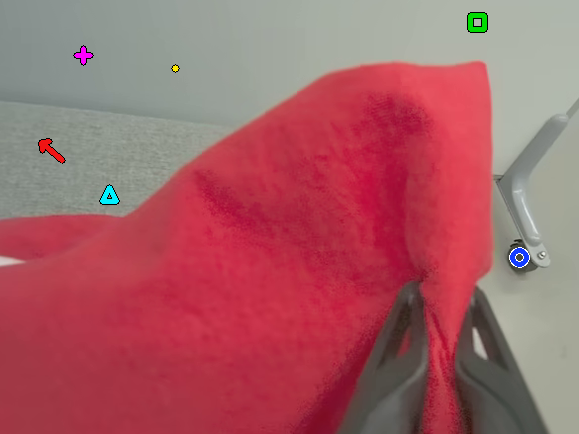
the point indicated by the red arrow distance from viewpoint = 12.6 inches
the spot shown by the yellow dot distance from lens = 25.1 inches
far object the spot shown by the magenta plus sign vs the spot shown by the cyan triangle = The spot shown by the magenta plus sign
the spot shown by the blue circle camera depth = 33.1 inches
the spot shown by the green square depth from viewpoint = 23.9 inches
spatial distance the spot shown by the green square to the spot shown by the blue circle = 17.3 inches
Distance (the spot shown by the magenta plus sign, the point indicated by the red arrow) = 13.1 inches
